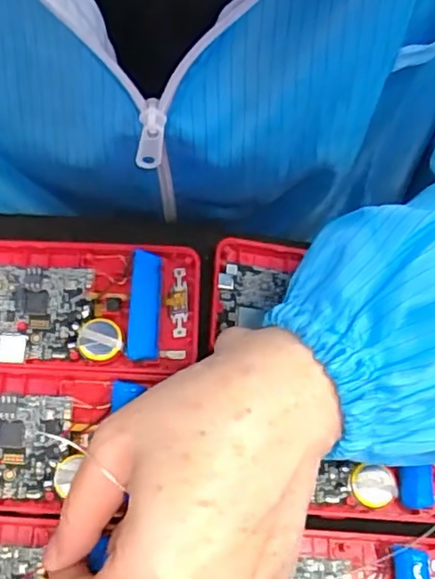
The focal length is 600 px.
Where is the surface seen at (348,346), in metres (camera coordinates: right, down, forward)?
(0.044, 0.020, 0.207)

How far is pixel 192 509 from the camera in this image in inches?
7.05

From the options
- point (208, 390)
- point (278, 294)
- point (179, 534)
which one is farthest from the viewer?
point (278, 294)

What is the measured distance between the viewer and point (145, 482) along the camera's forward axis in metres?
0.19

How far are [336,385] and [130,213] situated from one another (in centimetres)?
17.6

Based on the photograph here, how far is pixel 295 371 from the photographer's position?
8.10 inches

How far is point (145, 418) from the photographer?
0.667 ft

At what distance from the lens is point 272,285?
11.71 inches

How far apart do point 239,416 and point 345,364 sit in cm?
4.2

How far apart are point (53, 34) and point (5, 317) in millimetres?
121

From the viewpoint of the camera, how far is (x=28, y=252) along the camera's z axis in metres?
0.29

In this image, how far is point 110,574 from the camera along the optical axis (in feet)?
0.59

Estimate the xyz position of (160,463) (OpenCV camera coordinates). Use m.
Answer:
(-0.018, 0.056, 0.188)

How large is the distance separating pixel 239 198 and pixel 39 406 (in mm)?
141

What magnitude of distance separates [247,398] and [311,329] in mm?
34

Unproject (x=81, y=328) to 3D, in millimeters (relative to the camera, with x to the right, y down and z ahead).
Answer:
(-62, 18, 271)

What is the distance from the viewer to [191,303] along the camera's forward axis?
28.0 cm

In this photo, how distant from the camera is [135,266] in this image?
0.28 metres

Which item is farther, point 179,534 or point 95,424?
point 95,424

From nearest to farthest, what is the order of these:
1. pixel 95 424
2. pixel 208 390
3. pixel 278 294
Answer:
pixel 208 390 < pixel 95 424 < pixel 278 294

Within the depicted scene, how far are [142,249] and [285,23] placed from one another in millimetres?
110

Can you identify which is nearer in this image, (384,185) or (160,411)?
(160,411)

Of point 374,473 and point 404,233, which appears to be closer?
point 404,233
